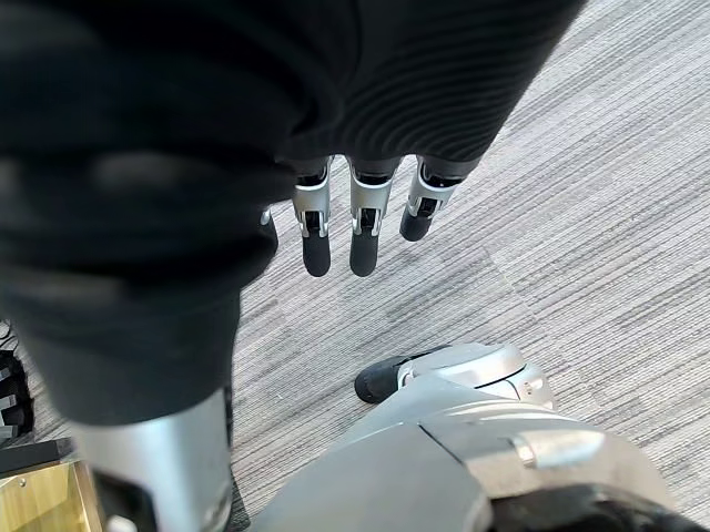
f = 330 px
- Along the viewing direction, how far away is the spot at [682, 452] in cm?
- 42.1 centimeters
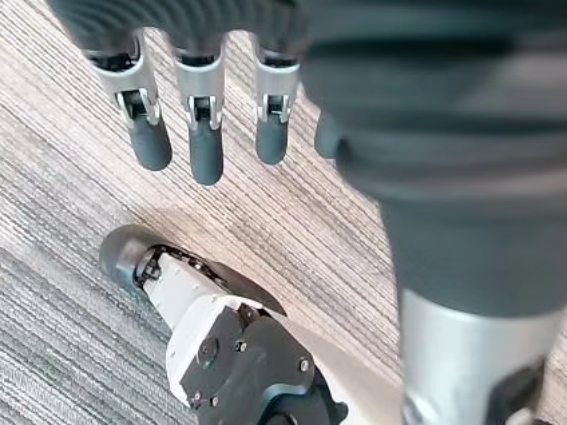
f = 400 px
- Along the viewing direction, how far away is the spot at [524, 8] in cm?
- 4.7 centimeters
